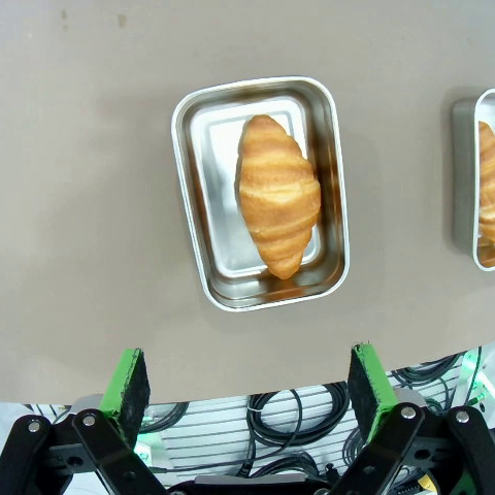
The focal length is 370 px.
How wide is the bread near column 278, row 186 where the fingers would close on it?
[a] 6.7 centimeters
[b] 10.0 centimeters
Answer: a
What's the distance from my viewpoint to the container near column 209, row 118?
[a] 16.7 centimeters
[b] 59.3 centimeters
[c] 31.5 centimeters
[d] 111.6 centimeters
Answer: c
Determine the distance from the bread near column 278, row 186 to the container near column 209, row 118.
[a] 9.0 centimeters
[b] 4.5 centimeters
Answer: a
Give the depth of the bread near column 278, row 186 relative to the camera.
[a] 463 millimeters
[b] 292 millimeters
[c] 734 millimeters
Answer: b
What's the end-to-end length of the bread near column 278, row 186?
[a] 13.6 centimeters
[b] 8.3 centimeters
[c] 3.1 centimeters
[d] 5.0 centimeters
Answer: a
